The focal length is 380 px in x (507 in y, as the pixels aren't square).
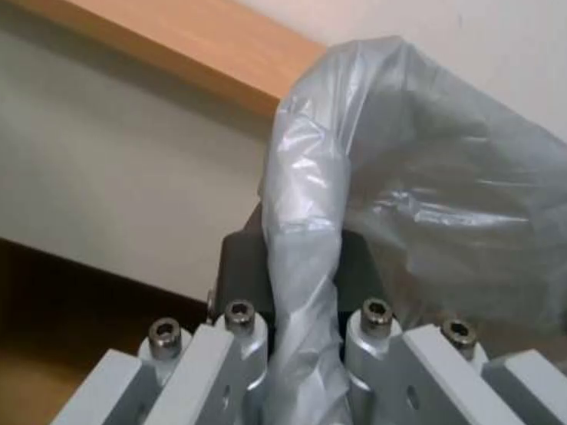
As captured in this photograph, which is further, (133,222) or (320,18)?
(320,18)

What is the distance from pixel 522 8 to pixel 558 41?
3.20 inches

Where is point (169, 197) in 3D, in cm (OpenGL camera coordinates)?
(-8.6, 0.8, -27.8)

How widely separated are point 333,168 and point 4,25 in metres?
0.22

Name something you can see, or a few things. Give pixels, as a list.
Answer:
- bag [422,174]

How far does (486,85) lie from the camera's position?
0.64 metres

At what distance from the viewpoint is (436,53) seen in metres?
0.61

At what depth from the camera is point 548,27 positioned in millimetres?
619

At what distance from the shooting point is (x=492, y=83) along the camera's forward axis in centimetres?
64.0

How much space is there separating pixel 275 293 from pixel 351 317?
0.02 meters

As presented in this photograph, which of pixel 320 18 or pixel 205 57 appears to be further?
pixel 320 18

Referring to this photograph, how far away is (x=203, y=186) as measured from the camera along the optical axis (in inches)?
10.88

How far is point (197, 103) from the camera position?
0.24m

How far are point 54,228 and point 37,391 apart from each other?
277mm

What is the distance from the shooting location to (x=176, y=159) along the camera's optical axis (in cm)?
26.3

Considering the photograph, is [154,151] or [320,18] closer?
[154,151]

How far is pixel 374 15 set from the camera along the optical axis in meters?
0.58

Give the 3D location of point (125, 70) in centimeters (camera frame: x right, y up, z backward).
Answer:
(-10.0, 6.8, -23.0)
